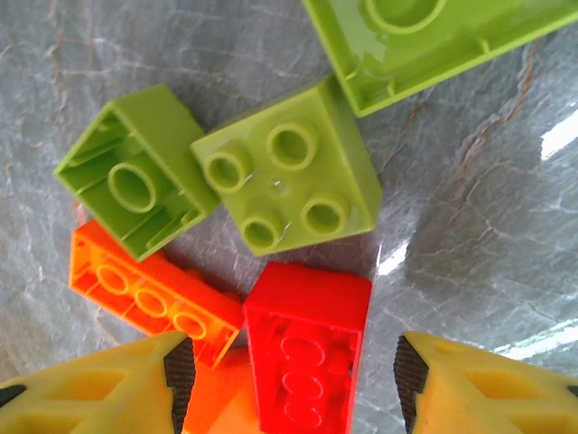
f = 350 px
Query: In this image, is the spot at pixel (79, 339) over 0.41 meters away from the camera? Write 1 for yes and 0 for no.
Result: 0
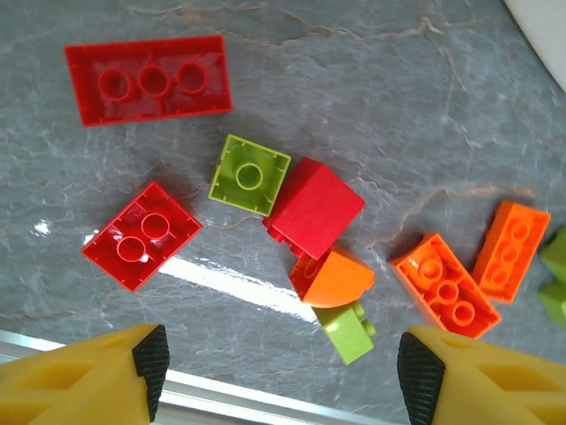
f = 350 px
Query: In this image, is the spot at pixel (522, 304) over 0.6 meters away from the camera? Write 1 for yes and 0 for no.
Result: 0
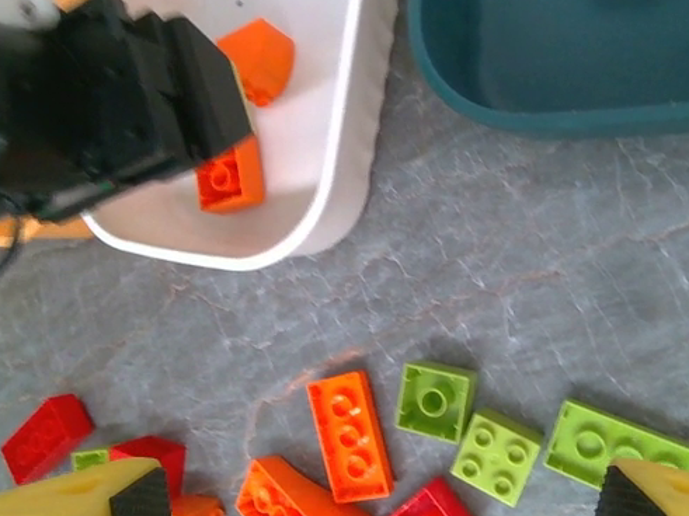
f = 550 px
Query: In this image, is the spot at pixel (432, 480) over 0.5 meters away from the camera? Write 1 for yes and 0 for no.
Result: 0
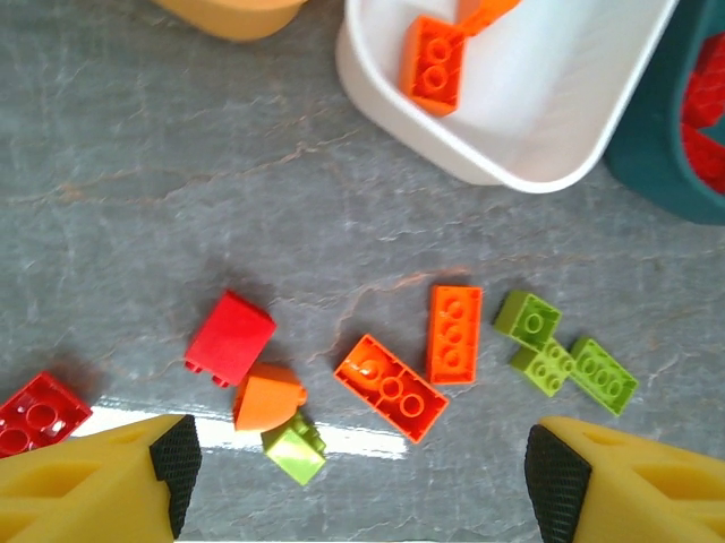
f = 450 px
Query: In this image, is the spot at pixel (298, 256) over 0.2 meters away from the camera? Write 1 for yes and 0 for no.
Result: 1
